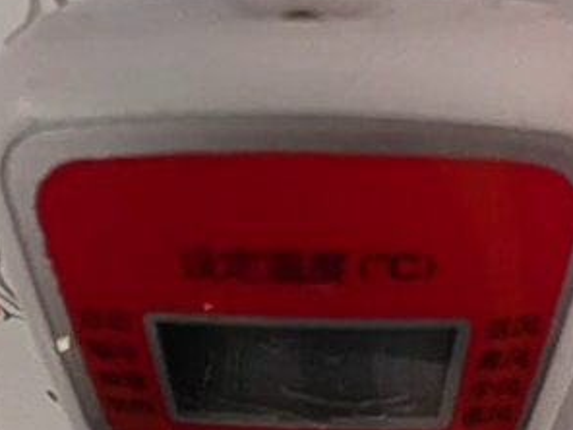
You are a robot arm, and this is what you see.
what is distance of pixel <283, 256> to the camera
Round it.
5cm
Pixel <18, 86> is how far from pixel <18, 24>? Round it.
2cm
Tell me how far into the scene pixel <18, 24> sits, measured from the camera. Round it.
6cm
